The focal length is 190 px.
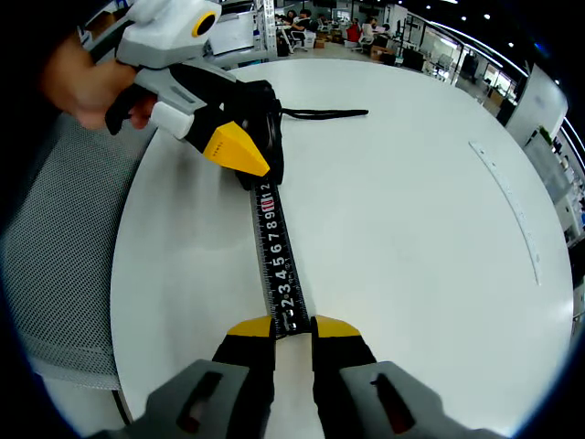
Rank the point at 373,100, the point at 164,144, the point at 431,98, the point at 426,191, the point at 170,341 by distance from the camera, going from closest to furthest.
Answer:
the point at 170,341 → the point at 426,191 → the point at 164,144 → the point at 373,100 → the point at 431,98

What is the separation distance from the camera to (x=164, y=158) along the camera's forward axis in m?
0.213

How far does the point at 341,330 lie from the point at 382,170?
0.165m

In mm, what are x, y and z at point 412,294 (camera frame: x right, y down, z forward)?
(92, 54, 126)

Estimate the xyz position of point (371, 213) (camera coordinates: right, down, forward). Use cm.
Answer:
(6.6, -1.1, 16.1)

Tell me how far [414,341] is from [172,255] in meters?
0.215

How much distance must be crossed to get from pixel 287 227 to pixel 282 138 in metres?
0.118

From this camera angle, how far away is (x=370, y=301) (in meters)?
0.127

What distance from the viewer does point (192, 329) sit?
11.8 cm

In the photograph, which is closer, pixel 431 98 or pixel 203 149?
pixel 203 149

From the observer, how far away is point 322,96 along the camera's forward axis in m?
0.269

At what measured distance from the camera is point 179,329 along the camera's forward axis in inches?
4.61

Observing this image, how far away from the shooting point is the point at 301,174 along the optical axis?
183 mm

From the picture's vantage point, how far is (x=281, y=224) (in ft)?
0.470

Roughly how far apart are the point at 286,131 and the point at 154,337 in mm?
261

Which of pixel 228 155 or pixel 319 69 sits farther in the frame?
pixel 319 69

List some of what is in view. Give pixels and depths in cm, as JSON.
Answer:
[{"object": "yellow-edged blade", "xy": [272, 240], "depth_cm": 13.8}, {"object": "case", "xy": [263, 120], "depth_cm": 12.9}]

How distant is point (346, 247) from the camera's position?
0.147 meters
